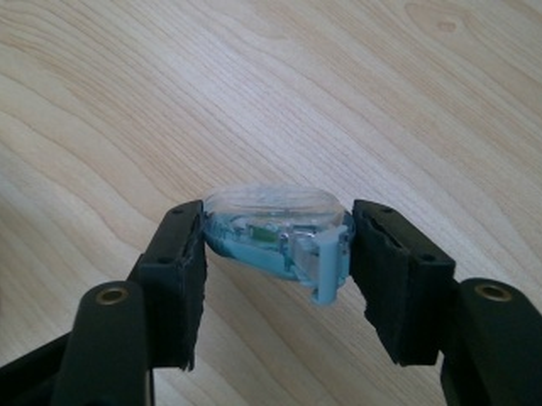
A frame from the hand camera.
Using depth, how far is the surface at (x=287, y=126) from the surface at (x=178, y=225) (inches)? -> Around 4 inches
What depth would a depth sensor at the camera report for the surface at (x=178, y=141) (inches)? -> Around 7 inches
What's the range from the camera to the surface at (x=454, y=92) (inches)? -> Around 7 inches
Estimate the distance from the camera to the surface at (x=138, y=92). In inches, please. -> Around 7 inches
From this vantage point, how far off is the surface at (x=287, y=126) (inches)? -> Around 7 inches
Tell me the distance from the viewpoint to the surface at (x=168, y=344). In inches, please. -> Around 3 inches
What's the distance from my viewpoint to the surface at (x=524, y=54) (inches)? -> Around 8 inches
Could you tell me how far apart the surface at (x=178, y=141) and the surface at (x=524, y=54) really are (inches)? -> Around 7 inches
